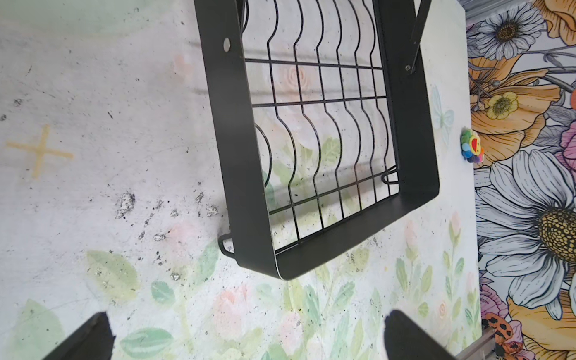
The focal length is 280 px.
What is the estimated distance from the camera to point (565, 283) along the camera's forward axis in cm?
65.2

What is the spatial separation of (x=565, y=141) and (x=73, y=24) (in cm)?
86.7

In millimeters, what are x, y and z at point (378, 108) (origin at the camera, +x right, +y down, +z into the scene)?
(119, -93, 398)

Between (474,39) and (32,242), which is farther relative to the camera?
(474,39)

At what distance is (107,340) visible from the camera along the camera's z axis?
0.085 metres

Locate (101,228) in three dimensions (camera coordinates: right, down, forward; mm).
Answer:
(-127, 31, 174)

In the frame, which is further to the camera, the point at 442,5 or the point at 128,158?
the point at 442,5

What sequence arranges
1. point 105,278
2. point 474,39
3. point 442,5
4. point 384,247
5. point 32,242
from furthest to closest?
point 474,39 > point 442,5 > point 384,247 > point 105,278 > point 32,242

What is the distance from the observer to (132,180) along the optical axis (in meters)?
0.189

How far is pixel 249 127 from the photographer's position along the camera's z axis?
0.176 metres

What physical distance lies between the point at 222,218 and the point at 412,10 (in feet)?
1.093

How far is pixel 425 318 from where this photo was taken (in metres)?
0.495

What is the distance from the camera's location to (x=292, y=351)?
0.289 metres

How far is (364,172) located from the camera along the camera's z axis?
39.0cm

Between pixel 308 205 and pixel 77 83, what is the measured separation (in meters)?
0.234

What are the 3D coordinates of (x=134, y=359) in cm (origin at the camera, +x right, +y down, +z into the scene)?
(-10.9, 11.8, 18.6)

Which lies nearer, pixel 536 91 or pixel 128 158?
pixel 128 158

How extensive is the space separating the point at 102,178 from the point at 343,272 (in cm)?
28.2

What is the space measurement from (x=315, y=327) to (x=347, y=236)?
0.378ft

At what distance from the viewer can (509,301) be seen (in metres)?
0.710

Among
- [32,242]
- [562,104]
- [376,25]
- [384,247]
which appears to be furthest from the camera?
[562,104]

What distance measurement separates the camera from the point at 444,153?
1.929 feet

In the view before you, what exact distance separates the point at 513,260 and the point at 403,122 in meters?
0.524
